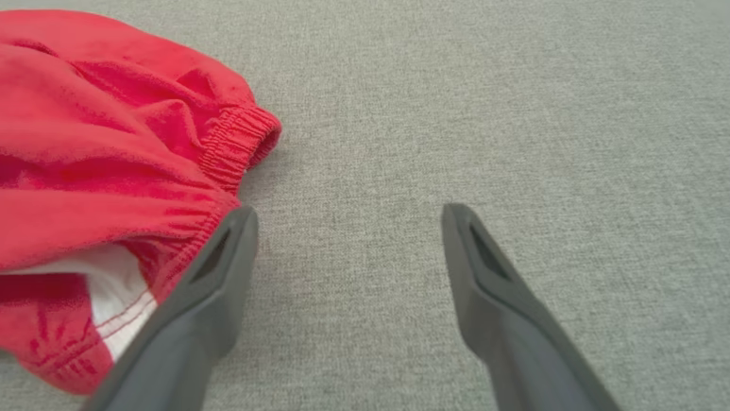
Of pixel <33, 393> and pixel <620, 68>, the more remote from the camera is pixel <620, 68>.
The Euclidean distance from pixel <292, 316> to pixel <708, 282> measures 143 millimeters.
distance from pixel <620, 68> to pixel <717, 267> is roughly 118 millimeters
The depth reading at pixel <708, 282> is 167 millimeters.
